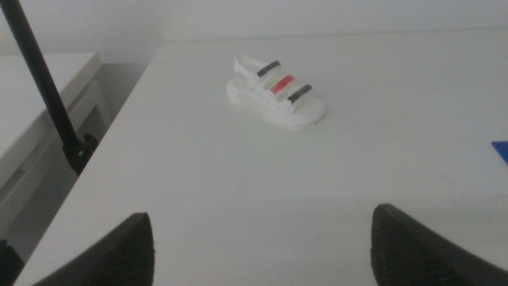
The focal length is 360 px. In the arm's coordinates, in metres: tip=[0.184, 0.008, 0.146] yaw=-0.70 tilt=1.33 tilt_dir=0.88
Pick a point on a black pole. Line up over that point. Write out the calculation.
Black pole: at (48, 87)
Where the gripper would land: below the picture
Error right in the picture ≈ -0.247 m
Error up in the picture ≈ 0.309 m
Picture right, in the arm's axes = (cos(yaw), sin(yaw)) = (cos(-0.70), sin(-0.70)) = (0.765, -0.644)
Picture up, in the arm's axes = (-sin(yaw), cos(yaw)) = (0.644, 0.765)
Move = error right * picture right + error up * picture up = -0.247 * (0.765, -0.644) + 0.309 * (0.644, 0.765) = (0.010, 0.395) m
Goal = tip + move = (0.184, 0.008) + (0.010, 0.395) = (0.194, 0.403) m
Length of the move = sqrt(0.010^2 + 0.395^2) = 0.395 m
Lined up before moving (within 0.02 m)? 0.395 >= 0.02, so no
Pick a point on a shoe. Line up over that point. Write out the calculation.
Shoe: at (275, 92)
Where the gripper would land: below the picture
Error right in the picture ≈ 0.017 m
Error up in the picture ≈ 0.270 m
Picture right, in the arm's axes = (cos(yaw), sin(yaw)) = (cos(-0.70), sin(-0.70)) = (0.765, -0.644)
Picture up, in the arm's axes = (-sin(yaw), cos(yaw)) = (0.644, 0.765)
Move = error right * picture right + error up * picture up = 0.017 * (0.765, -0.644) + 0.270 * (0.644, 0.765) = (0.187, 0.196) m
Goal = tip + move = (0.184, 0.008) + (0.187, 0.196) = (0.371, 0.204) m
Length of the move = sqrt(0.187^2 + 0.196^2) = 0.271 m
Lined up before moving (within 0.02 m)? 0.271 >= 0.02, so no
